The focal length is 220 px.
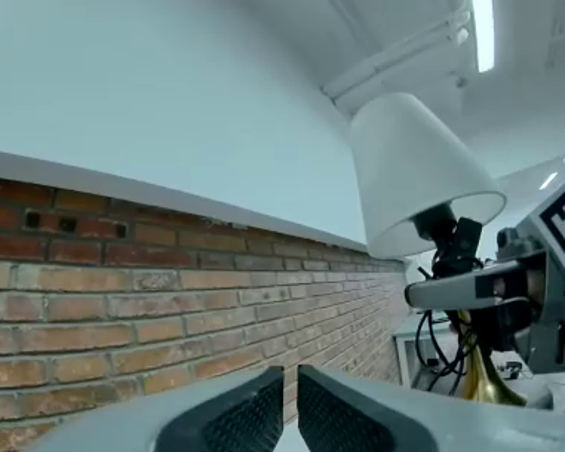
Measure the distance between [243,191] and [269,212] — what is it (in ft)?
0.339

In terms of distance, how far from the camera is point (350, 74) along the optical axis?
1.659 m

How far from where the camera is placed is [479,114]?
2279 millimetres

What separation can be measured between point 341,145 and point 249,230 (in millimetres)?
1168

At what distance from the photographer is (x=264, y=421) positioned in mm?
75

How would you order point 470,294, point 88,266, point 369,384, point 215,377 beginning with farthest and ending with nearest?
point 215,377 > point 88,266 > point 470,294 > point 369,384

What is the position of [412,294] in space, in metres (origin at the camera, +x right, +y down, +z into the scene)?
(0.126, 0.063, 0.187)

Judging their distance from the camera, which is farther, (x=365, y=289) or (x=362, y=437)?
(x=365, y=289)

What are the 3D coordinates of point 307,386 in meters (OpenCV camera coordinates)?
(0.011, 0.074, 0.086)

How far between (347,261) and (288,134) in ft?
2.687

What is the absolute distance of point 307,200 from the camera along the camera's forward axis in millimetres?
900

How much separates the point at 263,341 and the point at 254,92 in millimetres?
959

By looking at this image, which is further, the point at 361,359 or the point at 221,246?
the point at 361,359

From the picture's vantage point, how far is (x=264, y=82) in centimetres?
100.0

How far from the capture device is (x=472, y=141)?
2346 mm

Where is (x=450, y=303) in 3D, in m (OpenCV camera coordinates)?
(0.148, 0.064, 0.158)

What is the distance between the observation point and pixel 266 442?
0.237 feet

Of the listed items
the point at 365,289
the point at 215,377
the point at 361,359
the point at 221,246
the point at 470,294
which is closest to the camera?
the point at 470,294

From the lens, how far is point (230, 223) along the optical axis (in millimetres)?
735

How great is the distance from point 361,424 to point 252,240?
0.745 meters

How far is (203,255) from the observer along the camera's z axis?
61.8cm

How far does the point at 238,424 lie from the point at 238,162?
0.656 m

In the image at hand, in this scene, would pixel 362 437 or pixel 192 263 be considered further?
pixel 192 263
